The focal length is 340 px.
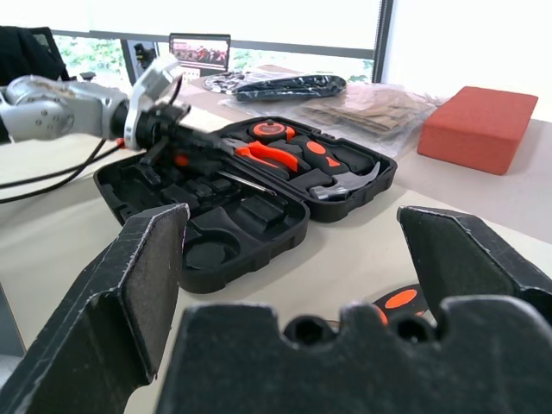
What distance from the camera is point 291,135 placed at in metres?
0.487

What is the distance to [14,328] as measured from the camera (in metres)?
0.249

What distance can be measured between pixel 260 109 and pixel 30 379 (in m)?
0.653

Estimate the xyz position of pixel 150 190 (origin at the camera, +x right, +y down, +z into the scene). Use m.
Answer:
(-0.137, -0.020, 0.382)

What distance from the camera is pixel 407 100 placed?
1.927ft

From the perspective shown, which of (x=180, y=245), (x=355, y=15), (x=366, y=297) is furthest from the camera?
(x=355, y=15)

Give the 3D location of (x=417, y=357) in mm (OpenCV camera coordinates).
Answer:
(19, 19, 43)

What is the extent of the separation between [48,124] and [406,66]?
2.862 ft

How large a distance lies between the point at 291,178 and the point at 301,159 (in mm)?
35

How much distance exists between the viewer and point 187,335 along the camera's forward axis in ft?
0.155

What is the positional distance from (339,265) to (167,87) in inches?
10.27

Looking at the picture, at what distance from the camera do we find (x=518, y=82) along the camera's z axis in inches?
29.23

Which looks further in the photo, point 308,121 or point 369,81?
point 369,81

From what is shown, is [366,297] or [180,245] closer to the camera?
[180,245]

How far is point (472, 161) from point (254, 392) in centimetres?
48.2

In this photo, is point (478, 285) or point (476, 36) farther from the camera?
point (476, 36)

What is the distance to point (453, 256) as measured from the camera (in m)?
0.075

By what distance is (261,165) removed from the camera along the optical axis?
0.399 metres

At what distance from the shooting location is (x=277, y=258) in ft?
0.999

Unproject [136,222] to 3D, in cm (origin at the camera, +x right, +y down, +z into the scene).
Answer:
(-3.0, 0.3, 7.6)

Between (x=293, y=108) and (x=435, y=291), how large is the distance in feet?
2.008

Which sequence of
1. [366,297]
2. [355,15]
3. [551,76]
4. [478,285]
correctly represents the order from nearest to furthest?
[478,285] < [366,297] < [551,76] < [355,15]

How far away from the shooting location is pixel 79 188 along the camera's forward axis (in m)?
0.411
